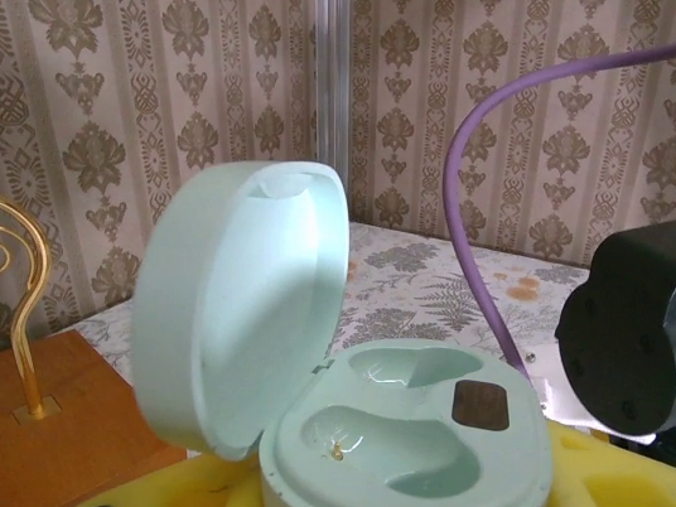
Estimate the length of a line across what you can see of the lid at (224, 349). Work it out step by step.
Actual size ≈ 3.7 cm
Edges: (198, 450), (273, 163)
Apparent size = √((273 − 198)² + (450 − 163)²) = 297 px
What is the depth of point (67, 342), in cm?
44.3
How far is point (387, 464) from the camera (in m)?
0.069
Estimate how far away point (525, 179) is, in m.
0.770
